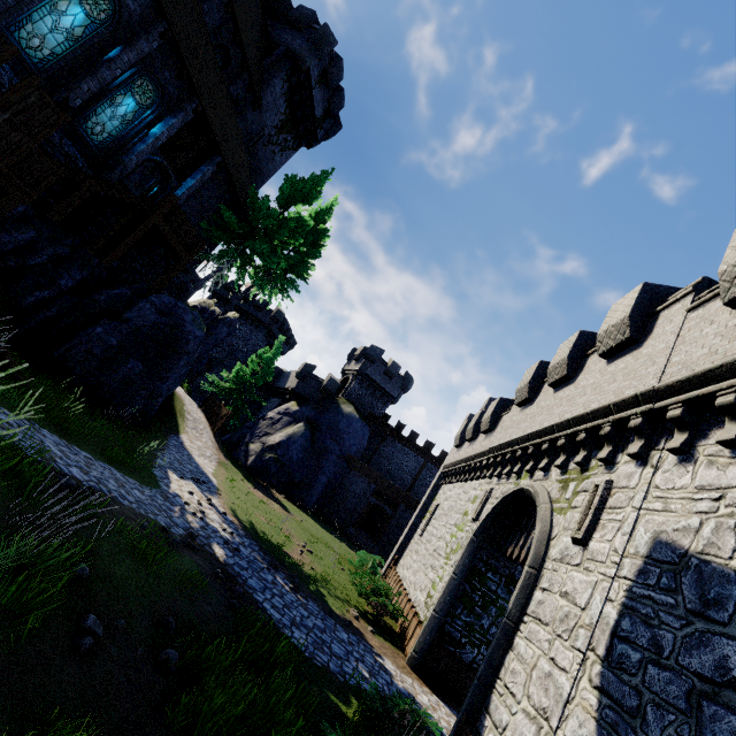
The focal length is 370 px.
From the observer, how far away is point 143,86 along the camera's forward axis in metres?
15.4

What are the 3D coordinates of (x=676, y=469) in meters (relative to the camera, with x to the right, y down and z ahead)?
(5.38, 1.77, 6.41)

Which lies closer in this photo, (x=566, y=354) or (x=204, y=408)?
(x=566, y=354)

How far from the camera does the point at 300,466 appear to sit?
31.2m

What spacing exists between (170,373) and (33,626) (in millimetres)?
16467

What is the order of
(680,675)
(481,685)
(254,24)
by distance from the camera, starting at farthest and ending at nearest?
(254,24) → (481,685) → (680,675)

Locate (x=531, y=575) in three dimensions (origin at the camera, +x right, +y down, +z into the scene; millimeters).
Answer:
(3723, 4715, 8359)

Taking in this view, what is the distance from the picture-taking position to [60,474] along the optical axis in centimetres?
665

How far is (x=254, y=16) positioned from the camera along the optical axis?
75.1 ft

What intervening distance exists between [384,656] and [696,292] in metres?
13.0

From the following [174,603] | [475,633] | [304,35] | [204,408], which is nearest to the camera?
[174,603]

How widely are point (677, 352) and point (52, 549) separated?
1081cm

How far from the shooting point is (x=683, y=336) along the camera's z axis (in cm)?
764

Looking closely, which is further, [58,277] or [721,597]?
[58,277]

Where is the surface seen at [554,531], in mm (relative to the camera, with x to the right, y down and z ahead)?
(4467, 3917, 8797)

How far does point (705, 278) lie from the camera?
8.30 m

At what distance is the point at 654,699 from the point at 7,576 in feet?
24.8

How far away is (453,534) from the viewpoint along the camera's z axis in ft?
53.8

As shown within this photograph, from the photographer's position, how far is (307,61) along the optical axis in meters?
25.6

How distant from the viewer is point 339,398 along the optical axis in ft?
128

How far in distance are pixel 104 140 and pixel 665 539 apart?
21.8m

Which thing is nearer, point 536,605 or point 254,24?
point 536,605

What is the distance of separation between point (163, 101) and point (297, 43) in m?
15.0
